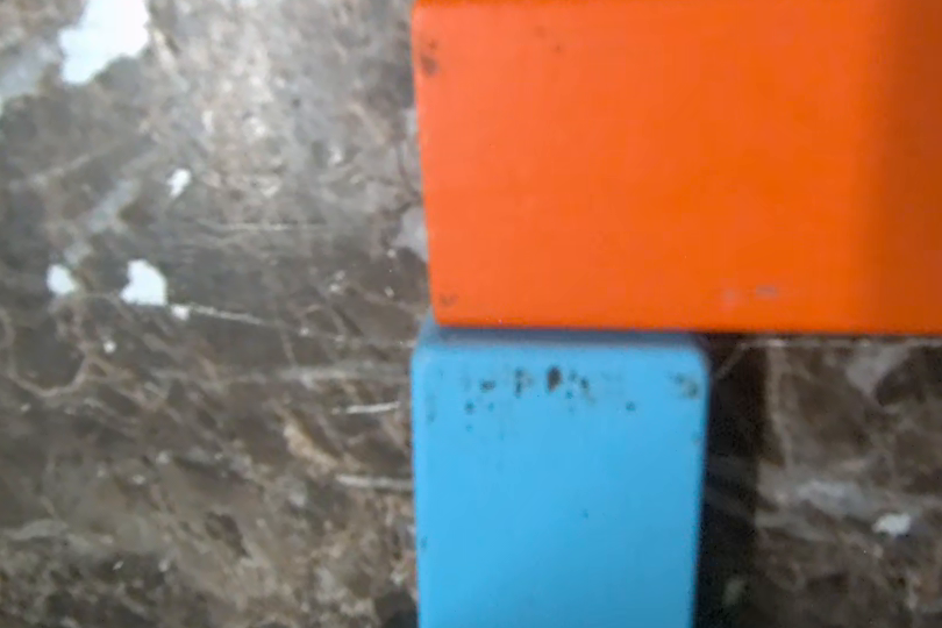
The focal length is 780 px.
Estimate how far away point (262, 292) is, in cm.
9.2
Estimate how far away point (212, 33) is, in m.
0.085
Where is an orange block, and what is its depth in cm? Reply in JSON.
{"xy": [842, 152], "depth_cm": 6.7}
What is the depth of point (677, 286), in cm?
7.1
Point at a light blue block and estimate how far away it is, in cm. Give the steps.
Location: (555, 425)
Edges: (420, 605), (692, 605)
Size in the image = 692 - 420 = 272 px
Physical size ~ 2.8 cm
Distance from the camera = focal length * physical size / size in the image = 780 * 2.8 / 272 = 8.0 cm
